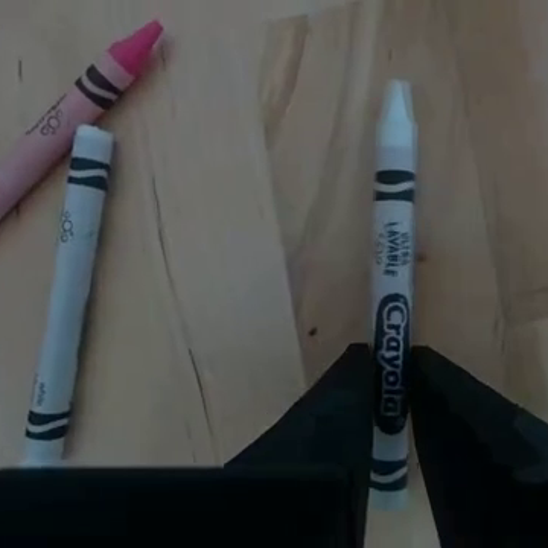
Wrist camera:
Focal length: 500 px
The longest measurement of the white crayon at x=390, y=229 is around 9.5 centimeters.
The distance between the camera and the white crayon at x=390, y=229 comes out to 10.8 centimeters.
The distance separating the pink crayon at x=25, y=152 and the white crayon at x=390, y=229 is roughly 9.1 centimeters.
